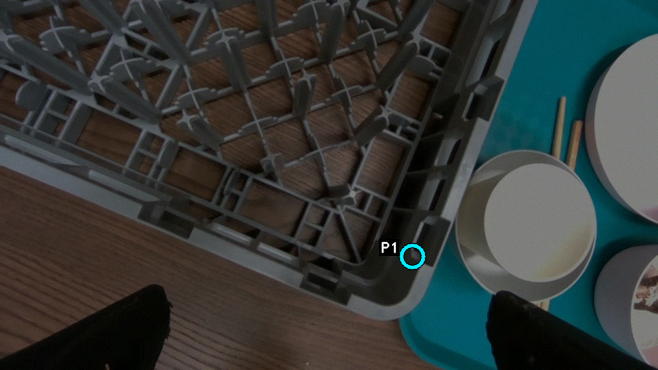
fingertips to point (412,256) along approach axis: 0.100 m.
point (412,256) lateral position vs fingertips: 0.053 m to the right.
